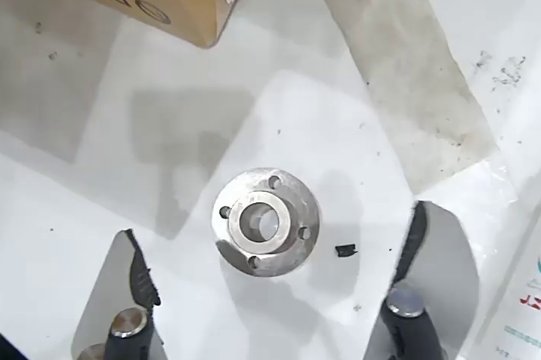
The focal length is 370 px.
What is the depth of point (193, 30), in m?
0.182
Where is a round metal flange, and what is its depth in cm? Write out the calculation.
Position in the image: (264, 214)
Opposite edges: (265, 167), (265, 276)
Apparent span = 276 - 167 = 109 px
Real span ~ 5.6 cm
Depth = focal length * real span / apparent span = 370 * 5.6 / 109 = 19.0 cm
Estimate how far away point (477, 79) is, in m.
0.184
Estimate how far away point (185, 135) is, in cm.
19.7
